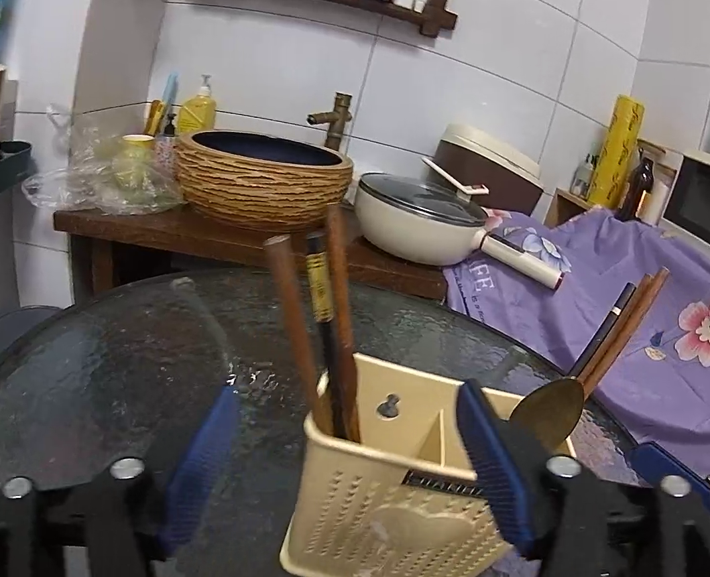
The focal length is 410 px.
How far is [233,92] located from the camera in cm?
99.5

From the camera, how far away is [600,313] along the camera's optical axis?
74.5 centimetres

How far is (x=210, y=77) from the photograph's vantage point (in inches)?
37.98

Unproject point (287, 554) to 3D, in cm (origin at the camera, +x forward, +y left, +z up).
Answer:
(24.5, 4.7, -18.9)

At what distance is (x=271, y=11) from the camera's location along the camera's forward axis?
0.90m

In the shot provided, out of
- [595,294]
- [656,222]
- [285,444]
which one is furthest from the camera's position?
[656,222]

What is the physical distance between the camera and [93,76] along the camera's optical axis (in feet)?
2.10

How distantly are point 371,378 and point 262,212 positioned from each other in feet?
1.87

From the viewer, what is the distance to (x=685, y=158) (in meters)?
0.78

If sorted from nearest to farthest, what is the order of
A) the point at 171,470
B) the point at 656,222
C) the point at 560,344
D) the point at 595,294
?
the point at 171,470 < the point at 560,344 < the point at 595,294 < the point at 656,222

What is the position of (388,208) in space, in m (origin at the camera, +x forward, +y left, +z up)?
(0.759, -0.063, 0.149)

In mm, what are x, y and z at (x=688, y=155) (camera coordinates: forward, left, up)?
(768, -876, 341)

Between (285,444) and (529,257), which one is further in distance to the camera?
(529,257)

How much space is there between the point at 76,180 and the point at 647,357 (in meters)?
1.18

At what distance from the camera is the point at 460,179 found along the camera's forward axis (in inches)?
37.17

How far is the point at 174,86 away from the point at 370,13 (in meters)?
0.57

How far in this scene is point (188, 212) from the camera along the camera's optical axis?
78.2 cm

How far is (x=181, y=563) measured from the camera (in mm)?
220

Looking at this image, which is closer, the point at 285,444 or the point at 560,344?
the point at 285,444

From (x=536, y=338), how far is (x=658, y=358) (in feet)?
0.88

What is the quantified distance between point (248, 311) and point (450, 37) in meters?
0.95

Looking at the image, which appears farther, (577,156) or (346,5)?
(577,156)

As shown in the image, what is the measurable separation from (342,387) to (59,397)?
29.4cm
